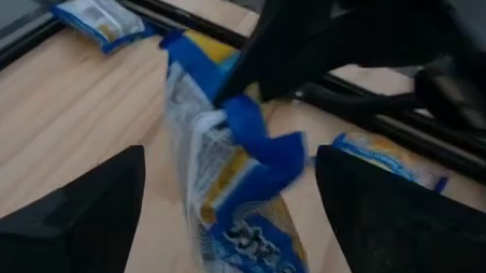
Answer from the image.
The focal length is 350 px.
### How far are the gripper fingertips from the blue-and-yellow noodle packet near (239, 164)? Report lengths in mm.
19 millimeters.

